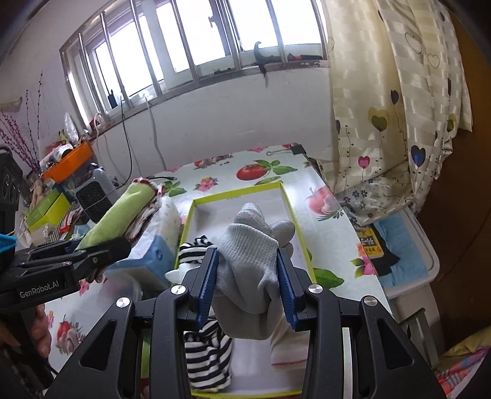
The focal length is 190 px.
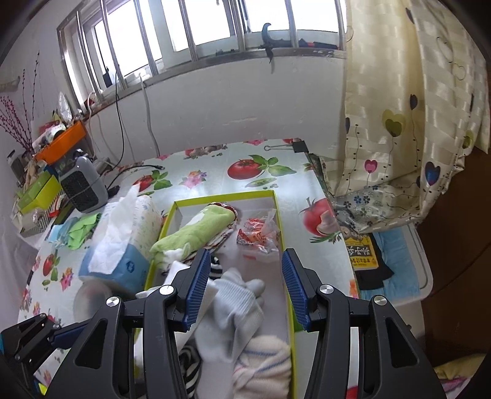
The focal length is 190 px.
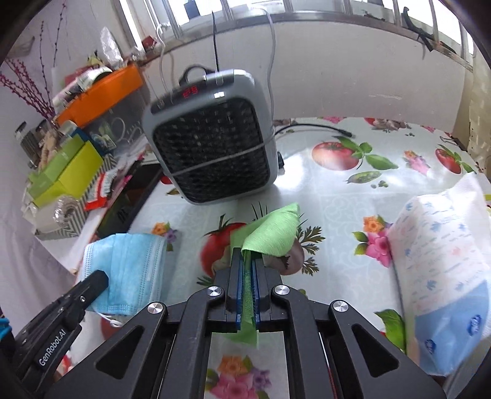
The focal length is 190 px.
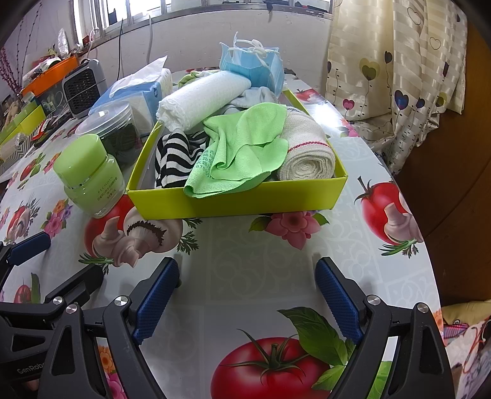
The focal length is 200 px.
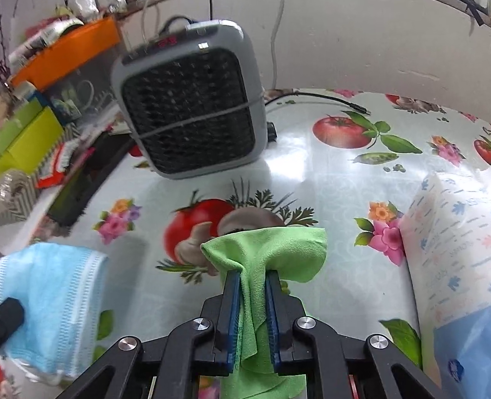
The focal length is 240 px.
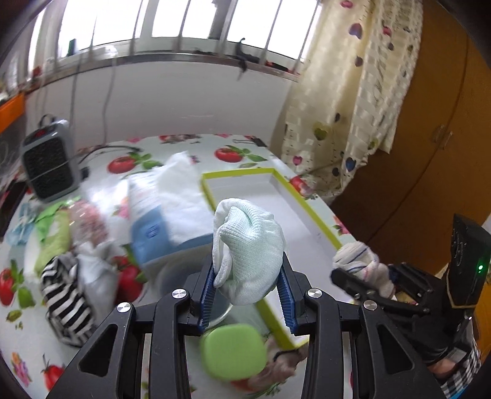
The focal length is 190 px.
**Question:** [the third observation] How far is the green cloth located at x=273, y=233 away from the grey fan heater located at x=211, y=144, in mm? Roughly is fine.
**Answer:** Around 93 mm.

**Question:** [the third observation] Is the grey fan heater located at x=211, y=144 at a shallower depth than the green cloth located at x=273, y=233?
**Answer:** no

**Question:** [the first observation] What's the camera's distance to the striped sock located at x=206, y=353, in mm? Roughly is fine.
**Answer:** Its depth is about 126 mm.

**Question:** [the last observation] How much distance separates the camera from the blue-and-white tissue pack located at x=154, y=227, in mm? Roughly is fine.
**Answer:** About 163 mm from the camera.

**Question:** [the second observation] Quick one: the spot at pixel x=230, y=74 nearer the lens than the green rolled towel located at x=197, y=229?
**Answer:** no

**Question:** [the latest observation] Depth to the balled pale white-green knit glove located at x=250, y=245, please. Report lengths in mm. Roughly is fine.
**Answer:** Roughly 90 mm from the viewpoint.

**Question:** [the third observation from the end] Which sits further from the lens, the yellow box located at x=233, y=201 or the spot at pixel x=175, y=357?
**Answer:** The yellow box located at x=233, y=201.

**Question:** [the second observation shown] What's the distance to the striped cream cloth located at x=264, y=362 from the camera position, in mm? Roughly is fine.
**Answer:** Around 101 mm.

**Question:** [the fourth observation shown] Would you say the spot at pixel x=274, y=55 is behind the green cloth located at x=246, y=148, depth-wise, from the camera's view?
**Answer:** yes

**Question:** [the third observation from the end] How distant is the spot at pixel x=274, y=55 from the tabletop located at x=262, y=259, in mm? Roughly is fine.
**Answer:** Somewhere around 184 mm.

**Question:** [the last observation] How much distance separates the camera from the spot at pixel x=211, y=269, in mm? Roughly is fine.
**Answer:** 95 mm or so.

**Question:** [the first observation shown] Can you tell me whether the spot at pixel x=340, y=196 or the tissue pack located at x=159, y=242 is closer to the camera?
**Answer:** the tissue pack located at x=159, y=242

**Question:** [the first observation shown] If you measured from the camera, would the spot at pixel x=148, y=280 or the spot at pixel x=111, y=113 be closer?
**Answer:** The spot at pixel x=148, y=280 is closer to the camera.

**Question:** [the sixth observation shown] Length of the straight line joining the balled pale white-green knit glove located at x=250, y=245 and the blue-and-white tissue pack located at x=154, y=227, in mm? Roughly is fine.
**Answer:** Approximately 114 mm.

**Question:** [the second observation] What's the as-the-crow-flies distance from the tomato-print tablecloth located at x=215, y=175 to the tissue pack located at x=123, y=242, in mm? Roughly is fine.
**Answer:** 219 mm or so.

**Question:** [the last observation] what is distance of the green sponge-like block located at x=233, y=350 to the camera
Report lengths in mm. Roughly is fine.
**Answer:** Roughly 113 mm from the viewpoint.

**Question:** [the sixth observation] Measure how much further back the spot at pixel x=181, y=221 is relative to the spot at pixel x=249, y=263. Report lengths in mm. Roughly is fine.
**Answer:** Around 90 mm deeper.

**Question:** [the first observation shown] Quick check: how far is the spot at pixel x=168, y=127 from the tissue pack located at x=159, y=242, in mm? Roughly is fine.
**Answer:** ~502 mm

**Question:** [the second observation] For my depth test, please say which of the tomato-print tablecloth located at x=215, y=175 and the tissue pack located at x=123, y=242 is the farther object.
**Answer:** The tomato-print tablecloth is farther.

